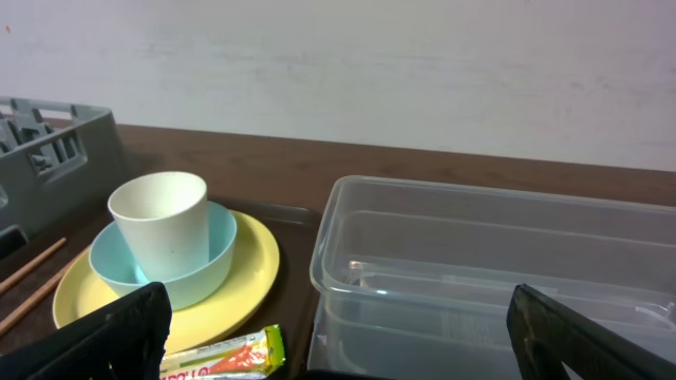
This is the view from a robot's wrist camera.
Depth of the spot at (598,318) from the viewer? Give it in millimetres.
Approximately 299 millimetres
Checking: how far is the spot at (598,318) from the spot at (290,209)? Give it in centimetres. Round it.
Approximately 32 centimetres
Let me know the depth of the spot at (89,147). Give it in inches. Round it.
Approximately 16 inches
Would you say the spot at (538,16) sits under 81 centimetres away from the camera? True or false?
True
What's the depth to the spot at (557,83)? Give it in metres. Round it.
Approximately 0.51 metres
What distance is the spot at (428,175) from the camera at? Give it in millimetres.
Approximately 521 millimetres
